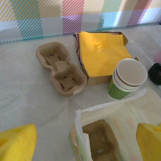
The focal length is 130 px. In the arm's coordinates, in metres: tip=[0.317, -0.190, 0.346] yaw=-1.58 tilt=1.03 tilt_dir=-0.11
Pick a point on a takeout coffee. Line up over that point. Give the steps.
Takeout coffee: pixel (127, 79)
Where the gripper would land: (66, 155)
Error right in the image ≈ 0.142 m
Error up in the image ≈ 0.170 m
Image right, in the arm's axes = (cos(yaw), sin(yaw)) = (cos(-1.58), sin(-1.58)) = (-0.009, -1.000)
Image up, in the arm's axes = (-sin(yaw), cos(yaw)) = (1.000, -0.009)
Move = error right × image right + error up × image up = 0.142 × (-0.009, -1.000) + 0.170 × (1.000, -0.009) = (0.169, -0.144) m
Goal = tip + move = (0.317, -0.190) + (0.169, -0.144) = (0.486, -0.334) m
Length of the move = √(0.169² + (-0.144)²) = 0.222 m
Already lined up (within 0.02 m)? 0.222 ≥ 0.02, so no
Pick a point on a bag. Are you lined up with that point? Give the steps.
Bag: pixel (130, 110)
Where the gripper would land: (66, 155)
Error right in the image ≈ 0.116 m
Error up in the image ≈ 0.070 m
Image right, in the arm's axes = (cos(yaw), sin(yaw)) = (cos(-1.58), sin(-1.58)) = (-0.009, -1.000)
Image up, in the arm's axes = (-sin(yaw), cos(yaw)) = (1.000, -0.009)
Move = error right × image right + error up × image up = 0.116 × (-0.009, -1.000) + 0.070 × (1.000, -0.009) = (0.069, -0.117) m
Goal = tip + move = (0.317, -0.190) + (0.069, -0.117) = (0.386, -0.307) m
Length of the move = √(0.069² + (-0.117)²) = 0.136 m
Lined up (within 0.02 m)? 0.136 ≥ 0.02, so no
